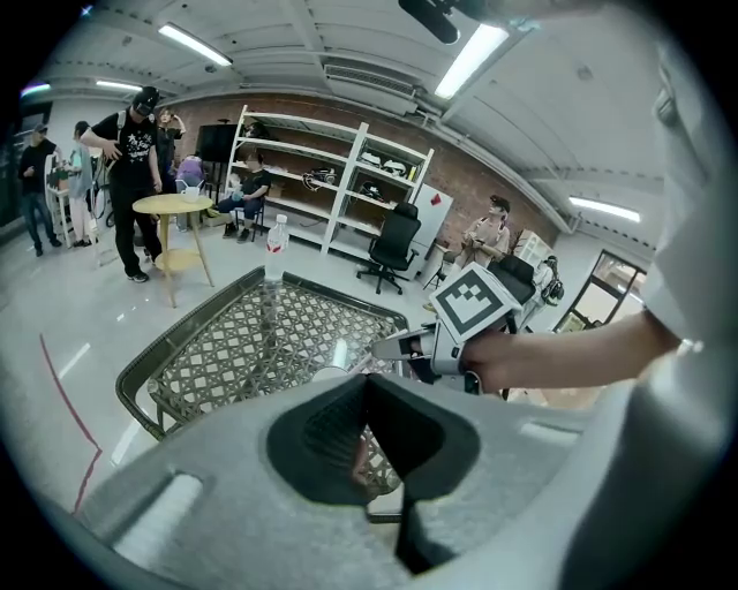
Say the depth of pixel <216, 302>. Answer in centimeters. 39.9 cm
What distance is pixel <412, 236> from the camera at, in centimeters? 229.6 cm
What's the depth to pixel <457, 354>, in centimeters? 15.7 cm
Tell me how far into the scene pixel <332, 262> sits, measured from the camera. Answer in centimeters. 251.9 cm
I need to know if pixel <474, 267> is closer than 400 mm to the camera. yep
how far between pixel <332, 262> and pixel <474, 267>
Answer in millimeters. 2479 mm
